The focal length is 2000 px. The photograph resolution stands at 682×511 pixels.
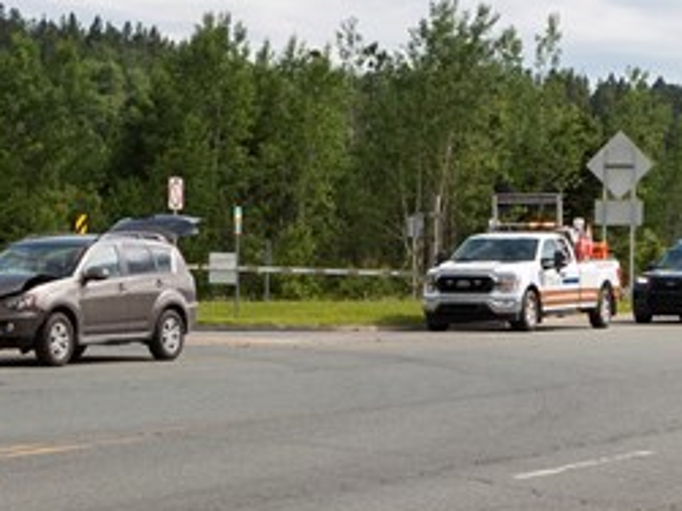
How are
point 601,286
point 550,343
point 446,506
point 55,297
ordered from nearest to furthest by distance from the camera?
point 446,506 → point 55,297 → point 550,343 → point 601,286

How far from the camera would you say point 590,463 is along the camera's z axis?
51.2 ft

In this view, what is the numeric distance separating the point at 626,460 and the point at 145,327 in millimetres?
12308

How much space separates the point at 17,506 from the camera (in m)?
12.1

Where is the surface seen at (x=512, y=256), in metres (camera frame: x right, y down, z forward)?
(3.26, 0.03, 38.71)

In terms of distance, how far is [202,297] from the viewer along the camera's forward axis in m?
77.0

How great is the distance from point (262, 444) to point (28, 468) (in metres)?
2.66

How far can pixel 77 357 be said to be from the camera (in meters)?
27.1

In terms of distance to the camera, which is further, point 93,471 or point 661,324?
point 661,324

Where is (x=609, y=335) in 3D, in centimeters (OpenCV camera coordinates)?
(489, 147, 3706)

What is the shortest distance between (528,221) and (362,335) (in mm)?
18847

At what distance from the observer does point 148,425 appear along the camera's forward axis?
1748 cm

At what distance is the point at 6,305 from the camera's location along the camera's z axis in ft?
83.0

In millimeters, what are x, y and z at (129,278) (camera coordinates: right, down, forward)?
(-2875, 313, 27020)

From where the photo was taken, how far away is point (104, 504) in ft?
40.5

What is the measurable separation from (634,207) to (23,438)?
32.0 meters

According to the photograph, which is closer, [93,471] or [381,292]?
[93,471]

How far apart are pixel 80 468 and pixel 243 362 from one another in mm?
12788

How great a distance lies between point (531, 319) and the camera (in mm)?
38228

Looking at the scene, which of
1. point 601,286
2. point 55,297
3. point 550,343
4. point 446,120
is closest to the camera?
point 55,297

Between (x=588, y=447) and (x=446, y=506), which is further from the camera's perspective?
(x=588, y=447)

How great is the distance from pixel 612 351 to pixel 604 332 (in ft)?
23.6

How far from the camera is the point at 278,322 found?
38666 mm
